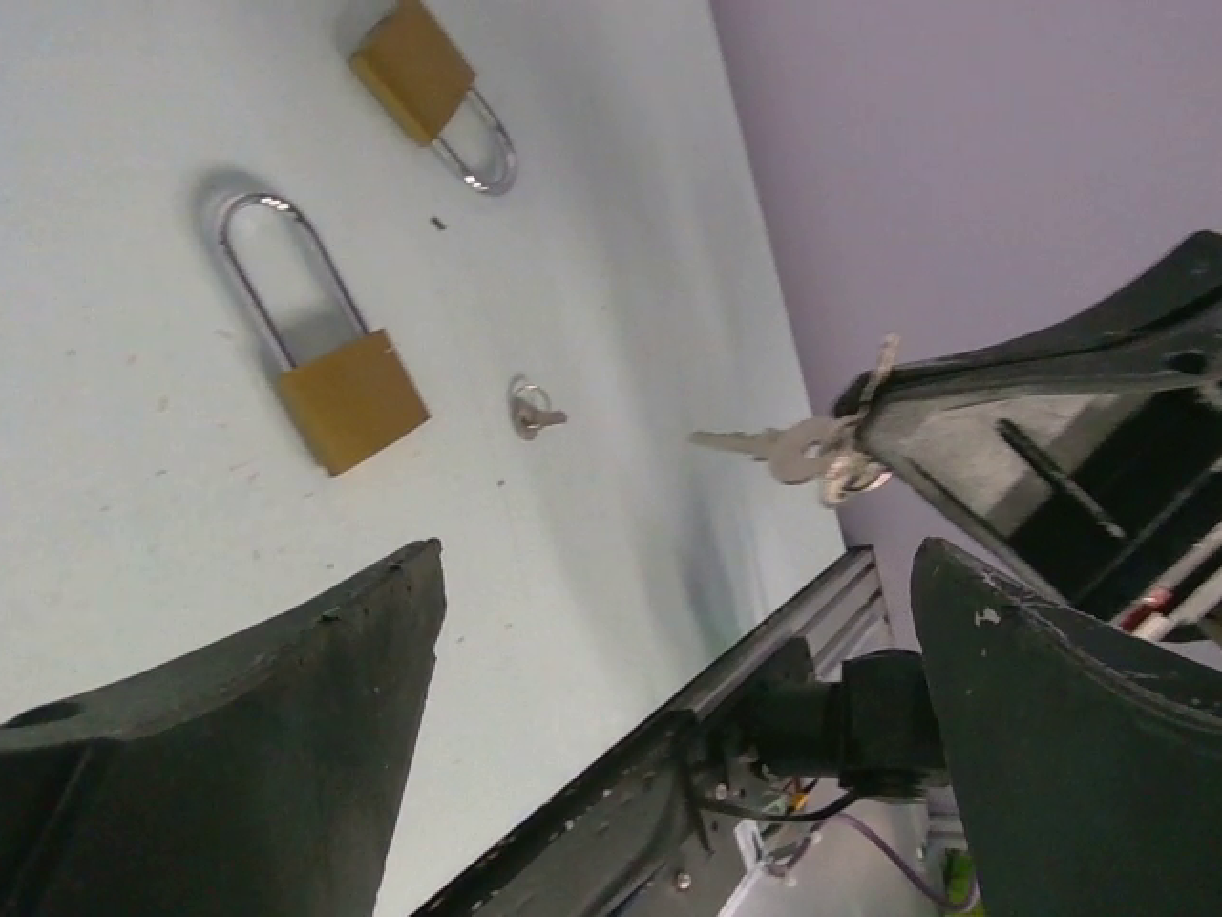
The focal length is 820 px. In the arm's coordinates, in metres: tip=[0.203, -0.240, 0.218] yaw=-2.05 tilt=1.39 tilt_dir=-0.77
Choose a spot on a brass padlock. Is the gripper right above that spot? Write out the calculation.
Brass padlock: pixel (348, 392)
Going straight down, the gripper lands at: (120, 653)
Error right in the picture ~ 0.056 m
Error up in the picture ~ 0.110 m
Picture right, in the arm's axes = (cos(yaw), sin(yaw)) = (cos(-2.05), sin(-2.05)) = (-0.461, -0.887)
Picture up, in the arm's axes = (-sin(yaw), cos(yaw)) = (0.887, -0.461)
Move = error right * picture right + error up * picture up = 0.056 * (-0.461, -0.887) + 0.110 * (0.887, -0.461) = (0.072, -0.100) m
New position = tip + move = (0.203, -0.240) + (0.072, -0.100) = (0.275, -0.340) m
Distance to move = sqrt(0.072**2 + (-0.100)**2) = 0.123 m
Lined up (within 0.02 m)? 0.123 >= 0.02, so no
